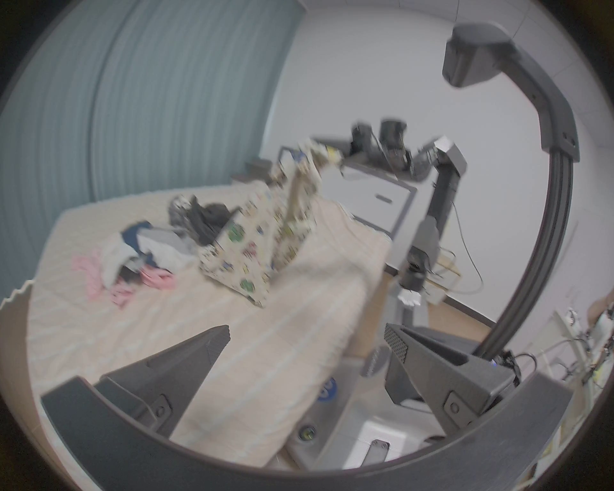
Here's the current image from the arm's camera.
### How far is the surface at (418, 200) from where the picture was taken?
That's 133.2 centimetres.

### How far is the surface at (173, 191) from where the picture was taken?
That's 98.5 centimetres.

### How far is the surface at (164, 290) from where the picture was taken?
That's 36.2 centimetres.

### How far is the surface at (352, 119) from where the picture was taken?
That's 126.9 centimetres.

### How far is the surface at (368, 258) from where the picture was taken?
That's 88.3 centimetres.

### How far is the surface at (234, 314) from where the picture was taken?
That's 39.1 centimetres.

